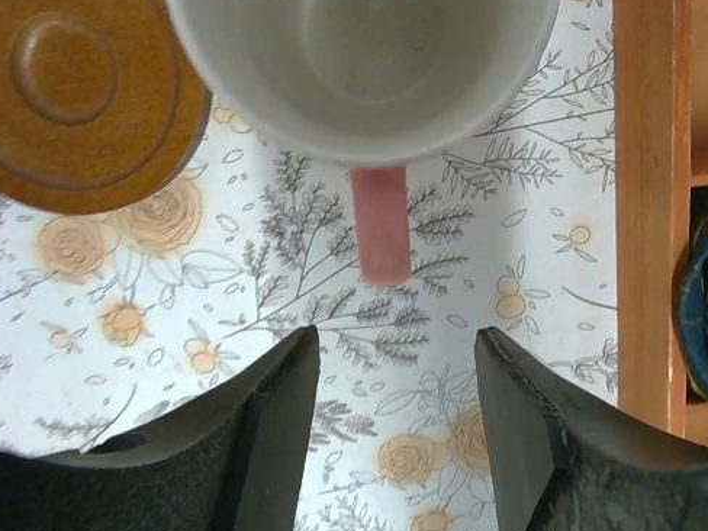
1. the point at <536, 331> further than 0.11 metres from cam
yep
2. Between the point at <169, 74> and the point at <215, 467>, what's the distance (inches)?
around 7.3 inches
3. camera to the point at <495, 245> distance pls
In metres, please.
around 0.238 metres
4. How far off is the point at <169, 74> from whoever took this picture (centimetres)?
around 21.9 centimetres
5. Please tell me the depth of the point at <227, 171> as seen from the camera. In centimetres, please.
around 23.7 centimetres
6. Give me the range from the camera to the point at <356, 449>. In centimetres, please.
around 26.6 centimetres
